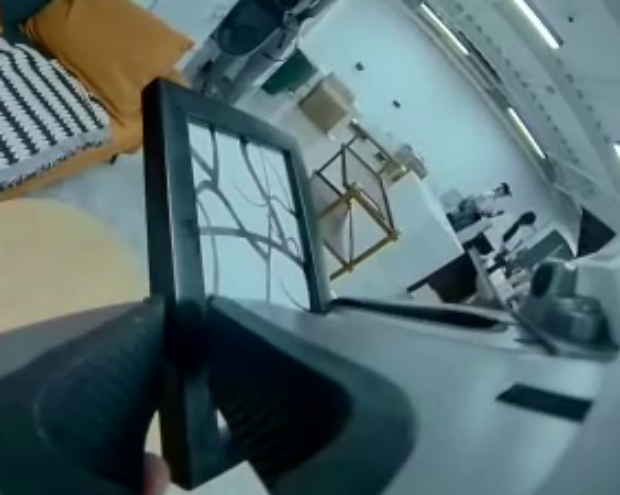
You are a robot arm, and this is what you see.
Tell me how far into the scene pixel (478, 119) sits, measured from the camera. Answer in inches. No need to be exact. It's about 227 in away.
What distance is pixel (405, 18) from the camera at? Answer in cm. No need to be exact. Roughly 503 cm from the viewpoint.
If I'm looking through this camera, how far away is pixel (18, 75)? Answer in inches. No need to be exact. Roughly 21 in.
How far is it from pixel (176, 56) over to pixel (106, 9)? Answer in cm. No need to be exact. About 29 cm.
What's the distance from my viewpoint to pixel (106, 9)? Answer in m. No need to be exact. Roughly 0.71 m.
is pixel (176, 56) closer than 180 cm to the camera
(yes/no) yes
